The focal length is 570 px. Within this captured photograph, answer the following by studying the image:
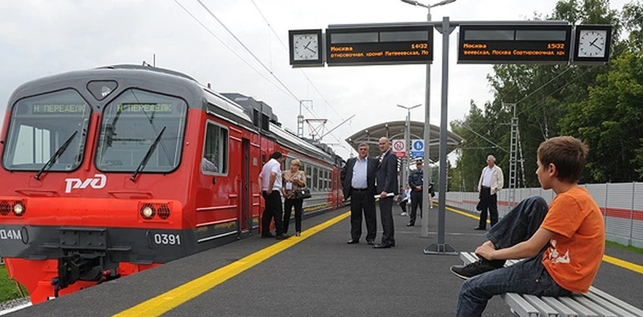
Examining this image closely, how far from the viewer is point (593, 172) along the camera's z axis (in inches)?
1632

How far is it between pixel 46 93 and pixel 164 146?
5.74ft

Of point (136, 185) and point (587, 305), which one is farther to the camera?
point (136, 185)

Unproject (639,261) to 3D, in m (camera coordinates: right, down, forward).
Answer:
(4.68, 1.51, 8.37)

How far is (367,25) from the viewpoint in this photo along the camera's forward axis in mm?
9414

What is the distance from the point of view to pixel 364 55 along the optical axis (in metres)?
9.87

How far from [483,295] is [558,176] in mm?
842

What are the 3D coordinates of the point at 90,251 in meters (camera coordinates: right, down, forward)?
(-2.77, 1.12, 6.73)

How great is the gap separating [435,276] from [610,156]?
3954 centimetres

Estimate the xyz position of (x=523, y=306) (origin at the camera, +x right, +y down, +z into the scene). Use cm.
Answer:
(111, 82, 313)

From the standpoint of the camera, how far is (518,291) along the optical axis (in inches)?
136

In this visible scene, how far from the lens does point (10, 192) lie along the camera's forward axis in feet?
22.9

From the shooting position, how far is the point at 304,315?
4495 millimetres

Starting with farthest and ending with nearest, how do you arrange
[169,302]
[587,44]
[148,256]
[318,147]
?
[318,147] → [587,44] → [148,256] → [169,302]

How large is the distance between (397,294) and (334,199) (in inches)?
799

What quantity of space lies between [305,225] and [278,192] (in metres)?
4.05

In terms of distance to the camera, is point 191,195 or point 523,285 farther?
point 191,195

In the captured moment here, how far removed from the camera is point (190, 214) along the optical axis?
6.82 metres

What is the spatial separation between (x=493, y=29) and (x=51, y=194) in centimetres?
690

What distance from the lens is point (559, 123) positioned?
43.7m

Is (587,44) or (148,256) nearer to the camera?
(148,256)

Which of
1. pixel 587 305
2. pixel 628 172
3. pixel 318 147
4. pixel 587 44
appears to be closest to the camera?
pixel 587 305

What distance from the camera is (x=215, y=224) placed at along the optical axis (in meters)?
8.06
